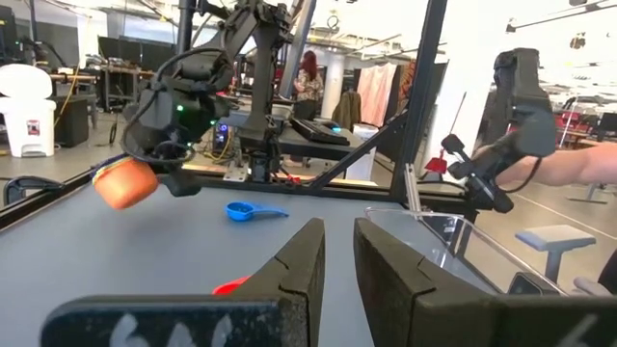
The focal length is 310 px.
Tell me if the orange bowl at (125, 181) is nearer to the camera than 40 inches.
(A) Yes
(B) No
-> A
Range to the surface at (422, 209)?
(A) 15.0 inches
(B) 65.2 inches
(C) 7.2 inches
(D) 31.3 inches
-> D
Can you tell how far the surface at (76, 28) is from the camera?
(A) 301.8 inches
(B) 161.9 inches
-> B
Work out how far the surface at (167, 279) is from the camera's viewpoint.
(A) 15.5 inches
(B) 29.3 inches
-> A
distance from the surface at (323, 313) to the orange bowl at (125, 181)?
(A) 28.4 inches
(B) 6.0 inches
(C) 13.0 inches
(D) 62.0 inches
-> C
What's the depth of the surface at (492, 21) in this frame?
(A) 143.2 inches
(B) 93.3 inches
(C) 39.6 inches
(D) 60.8 inches
-> A
Let me know the depth of the surface at (551, 63).
(A) 261.2 inches
(B) 158.5 inches
-> B
